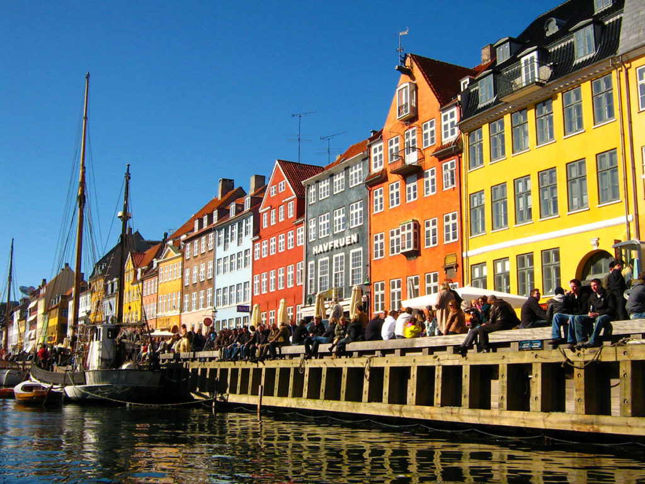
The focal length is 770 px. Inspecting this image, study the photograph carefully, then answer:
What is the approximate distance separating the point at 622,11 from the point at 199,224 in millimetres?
47777

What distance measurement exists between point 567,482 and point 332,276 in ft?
108

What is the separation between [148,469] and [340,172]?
3285cm

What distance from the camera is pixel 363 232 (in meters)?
40.8

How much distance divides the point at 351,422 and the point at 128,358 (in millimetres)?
17315

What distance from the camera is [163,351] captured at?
127 feet

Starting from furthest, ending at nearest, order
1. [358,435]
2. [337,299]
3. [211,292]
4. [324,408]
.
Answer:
1. [211,292]
2. [337,299]
3. [324,408]
4. [358,435]

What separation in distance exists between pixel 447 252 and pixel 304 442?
18.9 m

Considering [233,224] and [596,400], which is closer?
[596,400]

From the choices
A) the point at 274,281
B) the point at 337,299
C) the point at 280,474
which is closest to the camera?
the point at 280,474

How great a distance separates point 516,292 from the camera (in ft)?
96.3

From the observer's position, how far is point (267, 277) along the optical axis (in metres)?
52.8

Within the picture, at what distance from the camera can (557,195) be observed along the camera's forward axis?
28078 millimetres

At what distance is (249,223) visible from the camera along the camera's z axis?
5712 centimetres

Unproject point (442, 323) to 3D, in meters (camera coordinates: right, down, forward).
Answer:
(2.88, 1.96, 18.50)

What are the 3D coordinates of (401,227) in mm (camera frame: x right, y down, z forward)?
(3791, -710, 36938)

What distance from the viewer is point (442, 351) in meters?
17.7

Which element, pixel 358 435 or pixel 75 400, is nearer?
pixel 358 435

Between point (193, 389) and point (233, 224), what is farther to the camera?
point (233, 224)

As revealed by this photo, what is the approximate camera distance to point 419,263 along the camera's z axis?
35469mm

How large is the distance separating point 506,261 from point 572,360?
16475mm

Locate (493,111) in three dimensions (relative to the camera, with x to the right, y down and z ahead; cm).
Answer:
(695, -529, 3130)

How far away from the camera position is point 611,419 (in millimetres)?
12945
